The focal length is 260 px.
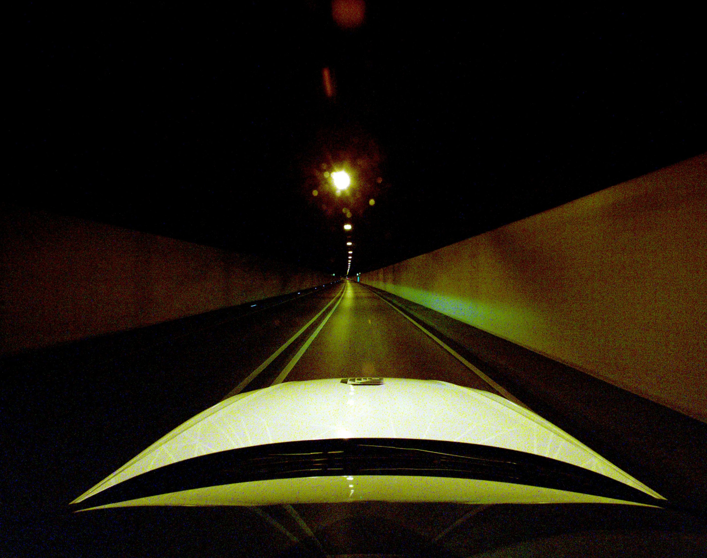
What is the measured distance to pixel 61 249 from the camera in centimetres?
550

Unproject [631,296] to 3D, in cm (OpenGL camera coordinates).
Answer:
(335, -23, -324)

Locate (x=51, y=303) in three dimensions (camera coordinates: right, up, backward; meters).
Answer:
(-6.19, -0.52, -5.33)

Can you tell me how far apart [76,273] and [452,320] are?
32.0 feet

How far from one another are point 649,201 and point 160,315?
11079 mm

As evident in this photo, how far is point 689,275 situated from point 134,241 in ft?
34.8

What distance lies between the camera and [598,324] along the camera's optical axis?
3.67 metres

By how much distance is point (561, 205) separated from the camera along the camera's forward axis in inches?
174

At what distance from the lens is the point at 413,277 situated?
15583 mm

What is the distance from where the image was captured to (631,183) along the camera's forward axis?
328cm

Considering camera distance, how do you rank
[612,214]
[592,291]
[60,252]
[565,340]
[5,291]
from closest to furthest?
[612,214] < [592,291] < [565,340] < [5,291] < [60,252]

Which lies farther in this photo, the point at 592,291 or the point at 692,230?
the point at 592,291

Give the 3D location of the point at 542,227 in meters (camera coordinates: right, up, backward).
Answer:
(3.37, 0.89, -4.83)

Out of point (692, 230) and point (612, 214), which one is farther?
point (612, 214)

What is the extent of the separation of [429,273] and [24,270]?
12018mm

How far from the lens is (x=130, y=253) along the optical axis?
715 cm

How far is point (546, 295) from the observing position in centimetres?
472

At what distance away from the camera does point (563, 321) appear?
4.29 meters

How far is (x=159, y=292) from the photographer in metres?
8.25

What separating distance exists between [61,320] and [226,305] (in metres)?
7.00

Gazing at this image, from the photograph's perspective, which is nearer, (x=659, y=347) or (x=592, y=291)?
(x=659, y=347)

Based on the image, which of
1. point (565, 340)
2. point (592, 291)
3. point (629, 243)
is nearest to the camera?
point (629, 243)

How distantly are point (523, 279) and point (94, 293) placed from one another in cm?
958
